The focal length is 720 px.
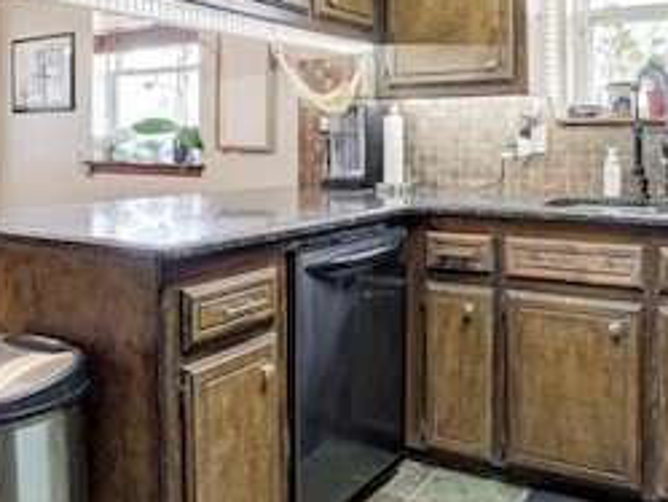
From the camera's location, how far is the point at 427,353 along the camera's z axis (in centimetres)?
253

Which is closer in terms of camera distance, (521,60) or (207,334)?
(207,334)

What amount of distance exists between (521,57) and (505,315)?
3.35 ft

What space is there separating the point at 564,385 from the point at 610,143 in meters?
1.00

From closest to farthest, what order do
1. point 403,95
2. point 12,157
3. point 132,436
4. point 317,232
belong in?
1. point 132,436
2. point 317,232
3. point 403,95
4. point 12,157

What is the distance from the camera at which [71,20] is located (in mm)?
4551

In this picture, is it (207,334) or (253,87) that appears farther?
(253,87)

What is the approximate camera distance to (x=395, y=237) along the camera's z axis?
2.38 meters

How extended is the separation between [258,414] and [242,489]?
6.9 inches

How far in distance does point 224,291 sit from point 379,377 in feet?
2.78

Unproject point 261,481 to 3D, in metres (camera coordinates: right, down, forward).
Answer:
(-0.17, 0.56, 1.92)

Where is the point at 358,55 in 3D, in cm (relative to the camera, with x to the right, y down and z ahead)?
(11, -90, 315)

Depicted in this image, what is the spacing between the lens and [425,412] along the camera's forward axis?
2.56 metres

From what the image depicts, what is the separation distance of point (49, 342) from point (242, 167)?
2.13m

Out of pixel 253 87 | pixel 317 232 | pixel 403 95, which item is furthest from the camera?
pixel 253 87

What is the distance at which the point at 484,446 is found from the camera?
2478 millimetres

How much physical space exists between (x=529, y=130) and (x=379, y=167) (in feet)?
2.14

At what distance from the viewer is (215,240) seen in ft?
5.36

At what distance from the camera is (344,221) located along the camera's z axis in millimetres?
2076

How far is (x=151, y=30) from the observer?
416cm

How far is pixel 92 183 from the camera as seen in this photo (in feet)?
14.9

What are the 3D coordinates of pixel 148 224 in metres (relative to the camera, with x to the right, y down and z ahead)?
(-0.48, -0.08, 1.94)
